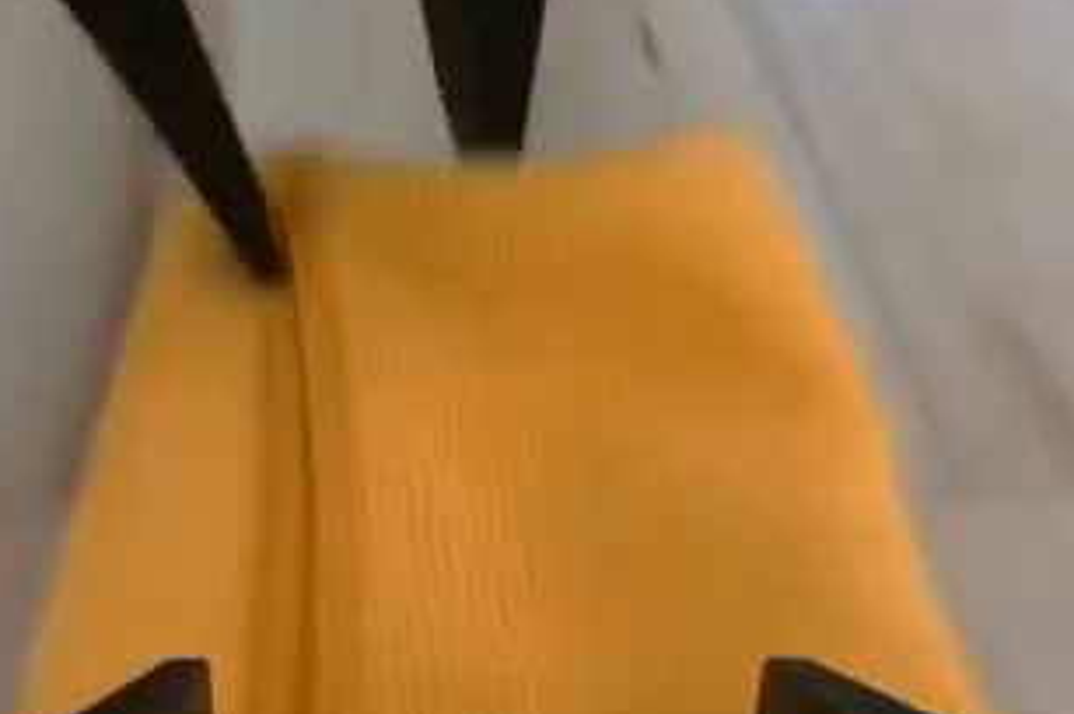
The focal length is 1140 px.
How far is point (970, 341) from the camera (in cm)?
19.1
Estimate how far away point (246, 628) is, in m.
0.14
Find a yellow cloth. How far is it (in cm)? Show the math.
Pixel: (488, 495)
Edges: (43, 633), (949, 633)
Size in pixels = 949 − 43 = 906 px
Real size ≈ 11.8 cm
Distance from the camera = focal length × real size ÷ size in pixels = 1140 × 11.8 ÷ 906 = 14.8 cm
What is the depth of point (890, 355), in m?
0.19
